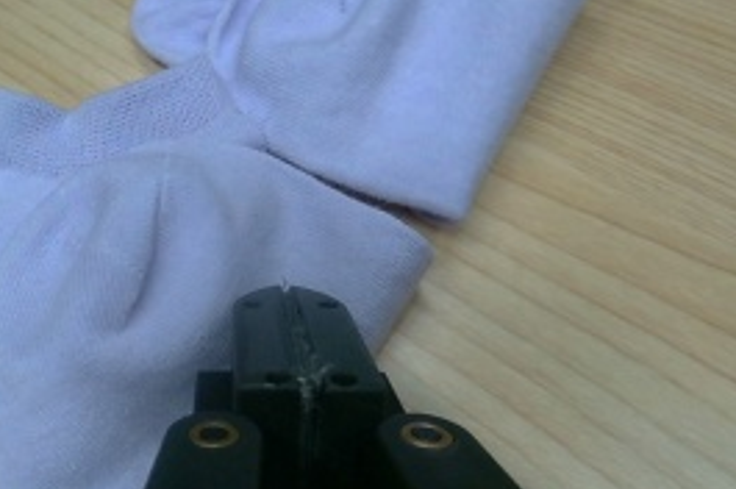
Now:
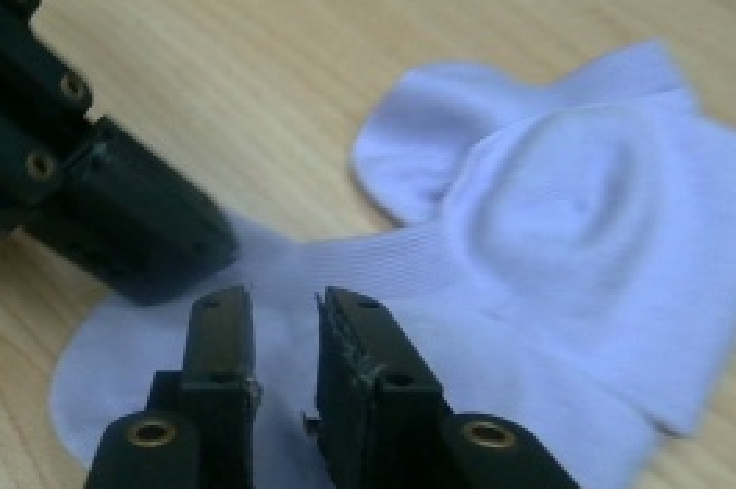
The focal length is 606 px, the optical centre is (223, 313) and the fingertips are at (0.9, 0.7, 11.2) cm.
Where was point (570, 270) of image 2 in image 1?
[328, 70]
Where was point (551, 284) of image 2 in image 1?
[305, 88]
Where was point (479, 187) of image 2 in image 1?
[247, 15]
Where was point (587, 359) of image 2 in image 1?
[354, 160]
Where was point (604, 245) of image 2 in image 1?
[364, 37]
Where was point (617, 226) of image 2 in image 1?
[379, 13]
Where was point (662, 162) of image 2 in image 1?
out of view
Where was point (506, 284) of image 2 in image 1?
[264, 101]
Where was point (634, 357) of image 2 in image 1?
[397, 147]
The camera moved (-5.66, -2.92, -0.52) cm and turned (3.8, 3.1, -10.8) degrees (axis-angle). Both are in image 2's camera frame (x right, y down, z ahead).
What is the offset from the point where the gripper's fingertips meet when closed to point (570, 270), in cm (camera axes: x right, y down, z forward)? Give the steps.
Same point in image 1: (328, 70)
Lens distortion: small
Corrected for the turn = (328, 70) rotated by (-3.8, -3.1, 10.8) degrees = (331, 137)
Disparity in x = 331 - 570 = -239 px
Pixels from centre = 331 - 223 = 108 px
Depth = (focal length * move right - pixels from centre * move ahead) / disparity = (606 * (-5.66) - 108 * (-0.52)) / (-239) = (-3429.96 - (-56.16)) / (-239) = -3373.8 / (-239) = 14.1 cm
Right of the camera = (x - centre x) * depth / focal length = (570 - 223) * 14.1 / 606 = 8.1 cm
Down from the camera = (y - centre y) * depth / focal length = (270 - 313) * 14.1 / 606 = -1.0 cm
From the fingertips = (right, down, depth) - fingertips = (8.1, -1.0, 14.1) - (0.9, 0.7, 11.2) = (7.2, -1.7, 2.9) cm
Between the fingers? no
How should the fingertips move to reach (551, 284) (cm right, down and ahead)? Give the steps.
Same point in image 1: (305, 88)
Lens distortion: small
Corrected for the turn = (305, 88) rotated by (-3.8, -3.1, 10.8) degrees = (306, 150)
Disparity in x = 306 - 551 = -245 px
Pixels from centre = 306 - 223 = 83 px
Depth = (focal length * move right - pixels from centre * move ahead) / disparity = (606 * (-5.66) - 83 * (-0.52)) / (-245) = (-3429.96 - (-43.16)) / (-245) = -3386.8 / (-245) = 13.8 cm
Right of the camera = (x - centre x) * depth / focal length = (551 - 223) * 13.8 / 606 = 7.5 cm
Down from the camera = (y - centre y) * depth / focal length = (284 - 313) * 13.8 / 606 = -0.7 cm
From the fingertips = (right, down, depth) - fingertips = (7.5, -0.7, 13.8) - (0.9, 0.7, 11.2) = (6.6, -1.4, 2.6) cm
Between the fingers? no
